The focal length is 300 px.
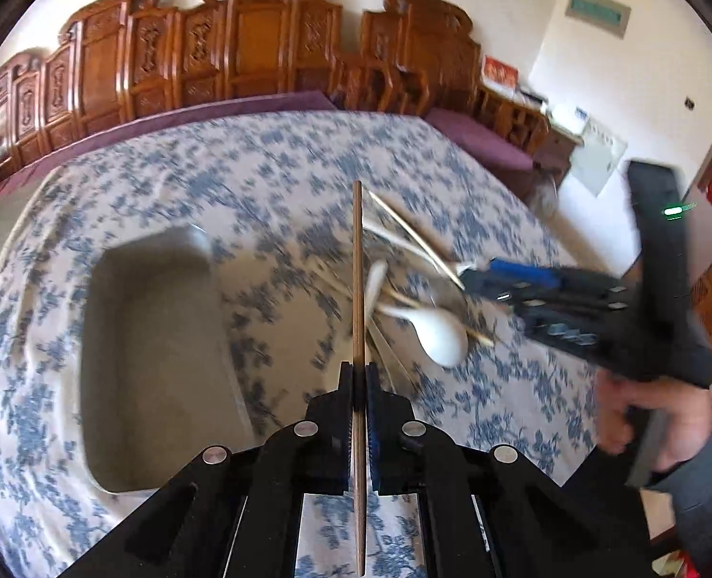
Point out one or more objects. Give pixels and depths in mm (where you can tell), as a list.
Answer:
- white spoon (444, 341): 247 mm
- brown wooden chopstick (357, 270)
- grey tray (120, 451)

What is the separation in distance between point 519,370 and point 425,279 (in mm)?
143

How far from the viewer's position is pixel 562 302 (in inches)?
5.21

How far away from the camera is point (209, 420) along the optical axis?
0.612 feet

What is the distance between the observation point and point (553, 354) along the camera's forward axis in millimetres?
282

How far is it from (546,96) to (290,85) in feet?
5.297

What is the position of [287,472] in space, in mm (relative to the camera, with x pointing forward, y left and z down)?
(60, 17, 44)

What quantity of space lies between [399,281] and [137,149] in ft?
1.875

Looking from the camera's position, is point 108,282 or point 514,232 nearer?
point 108,282

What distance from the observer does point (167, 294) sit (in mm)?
246

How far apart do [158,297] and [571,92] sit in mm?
2163

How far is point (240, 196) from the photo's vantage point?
0.356 m

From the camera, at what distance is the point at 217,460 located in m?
0.062

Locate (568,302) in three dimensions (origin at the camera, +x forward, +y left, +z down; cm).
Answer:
(13.3, -11.8, 0.6)

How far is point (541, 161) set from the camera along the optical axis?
128.3 centimetres

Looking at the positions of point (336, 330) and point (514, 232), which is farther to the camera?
point (514, 232)

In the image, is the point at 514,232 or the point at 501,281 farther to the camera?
the point at 514,232

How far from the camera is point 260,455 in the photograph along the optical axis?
6.5cm
